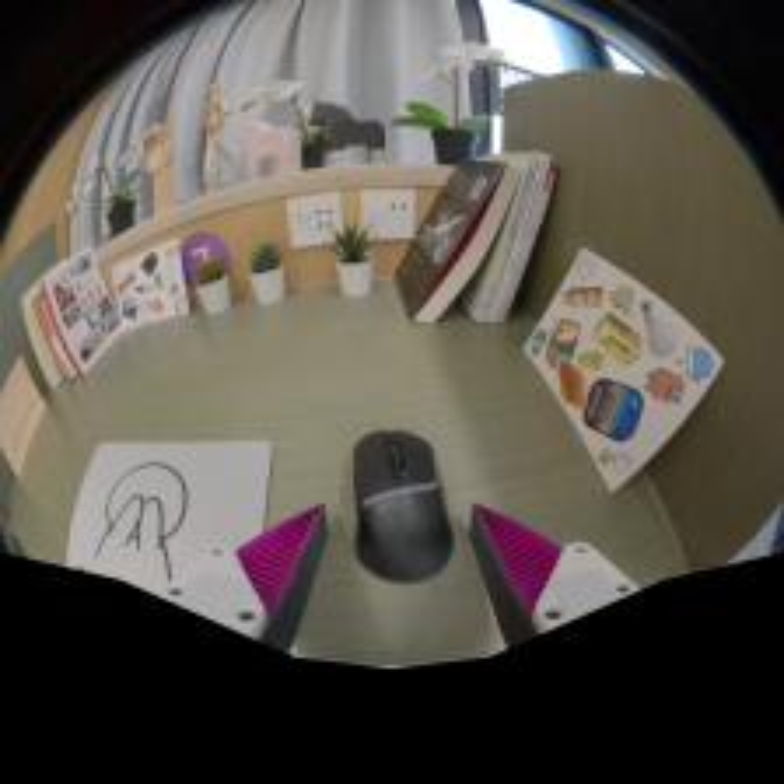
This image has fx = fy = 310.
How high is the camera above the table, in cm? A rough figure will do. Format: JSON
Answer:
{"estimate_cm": 20}
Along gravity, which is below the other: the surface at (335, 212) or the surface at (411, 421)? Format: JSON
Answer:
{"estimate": "surface at (411, 421)"}
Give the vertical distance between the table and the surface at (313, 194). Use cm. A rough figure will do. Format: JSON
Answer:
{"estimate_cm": 16}
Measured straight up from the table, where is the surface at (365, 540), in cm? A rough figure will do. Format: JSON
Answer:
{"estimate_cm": 2}
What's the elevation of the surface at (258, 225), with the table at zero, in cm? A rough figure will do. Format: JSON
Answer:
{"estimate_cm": 13}
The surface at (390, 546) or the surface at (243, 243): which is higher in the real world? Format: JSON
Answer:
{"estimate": "surface at (243, 243)"}
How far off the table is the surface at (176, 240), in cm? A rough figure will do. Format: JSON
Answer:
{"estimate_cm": 14}
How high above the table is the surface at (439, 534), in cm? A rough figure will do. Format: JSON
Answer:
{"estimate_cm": 2}
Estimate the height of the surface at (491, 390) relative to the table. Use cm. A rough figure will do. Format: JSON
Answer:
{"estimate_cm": 0}
